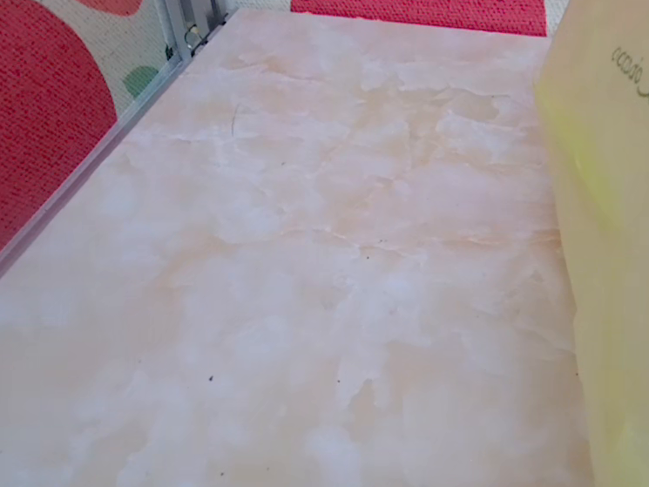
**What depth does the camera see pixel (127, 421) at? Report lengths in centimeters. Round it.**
Somewhere near 20 cm.

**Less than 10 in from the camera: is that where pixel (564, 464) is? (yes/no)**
Yes

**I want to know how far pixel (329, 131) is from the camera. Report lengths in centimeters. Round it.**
Depth: 31 cm.

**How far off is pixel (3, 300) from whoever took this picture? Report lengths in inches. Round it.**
10 in.

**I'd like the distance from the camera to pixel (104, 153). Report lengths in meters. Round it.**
The depth is 0.32 m.

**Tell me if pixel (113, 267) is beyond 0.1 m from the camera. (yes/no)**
Yes

